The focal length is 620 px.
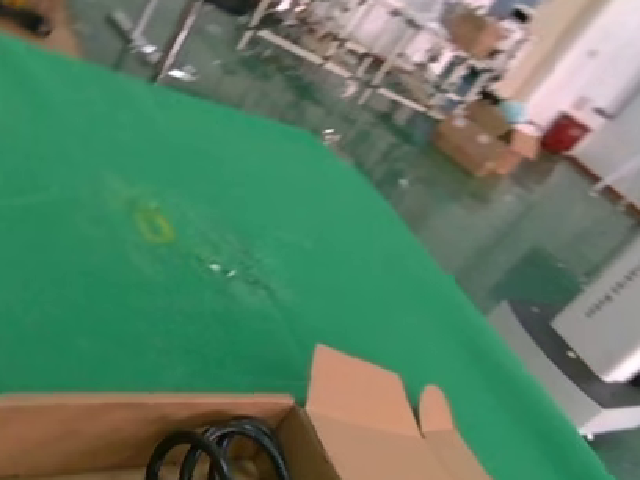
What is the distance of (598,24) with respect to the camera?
6.14 metres

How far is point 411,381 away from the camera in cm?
55.9

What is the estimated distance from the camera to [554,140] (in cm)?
673.1

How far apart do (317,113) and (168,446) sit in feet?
12.52

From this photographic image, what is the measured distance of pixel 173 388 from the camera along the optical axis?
0.38m

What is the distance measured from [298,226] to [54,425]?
0.43 metres

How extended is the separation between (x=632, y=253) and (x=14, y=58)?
2.12 m

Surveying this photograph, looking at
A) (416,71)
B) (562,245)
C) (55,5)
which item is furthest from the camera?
(416,71)

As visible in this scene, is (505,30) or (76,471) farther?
(505,30)

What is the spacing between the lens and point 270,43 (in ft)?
15.36

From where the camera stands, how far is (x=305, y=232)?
26.33 inches

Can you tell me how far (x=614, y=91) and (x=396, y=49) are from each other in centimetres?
305.2

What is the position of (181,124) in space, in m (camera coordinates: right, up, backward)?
(-0.162, 0.134, -0.706)

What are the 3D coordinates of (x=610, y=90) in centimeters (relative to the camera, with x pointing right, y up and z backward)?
(297.6, 154.1, -666.0)

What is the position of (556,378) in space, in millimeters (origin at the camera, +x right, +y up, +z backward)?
(778, -463, -2114)

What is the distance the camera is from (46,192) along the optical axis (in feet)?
1.53

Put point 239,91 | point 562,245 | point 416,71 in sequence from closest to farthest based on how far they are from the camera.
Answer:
point 239,91 < point 562,245 < point 416,71

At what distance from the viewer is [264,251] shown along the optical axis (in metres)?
0.59

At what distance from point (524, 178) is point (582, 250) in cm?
117.2

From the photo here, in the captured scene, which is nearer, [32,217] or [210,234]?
[32,217]

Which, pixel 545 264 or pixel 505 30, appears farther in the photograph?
pixel 505 30

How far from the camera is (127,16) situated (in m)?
3.24

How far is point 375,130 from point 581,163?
337.9 centimetres
